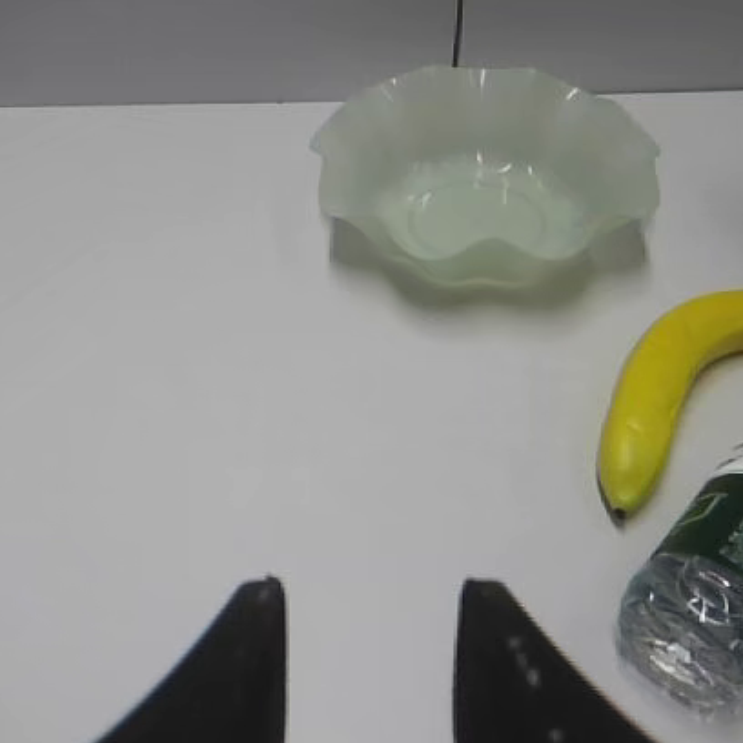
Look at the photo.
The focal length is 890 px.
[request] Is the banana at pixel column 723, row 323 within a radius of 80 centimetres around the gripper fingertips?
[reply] Yes.
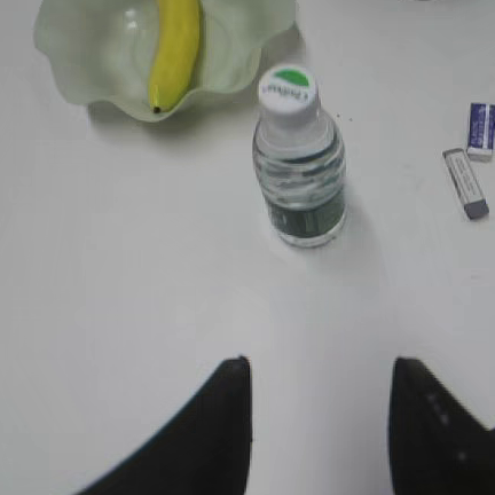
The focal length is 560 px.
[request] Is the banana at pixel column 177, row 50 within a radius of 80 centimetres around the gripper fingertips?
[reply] Yes.
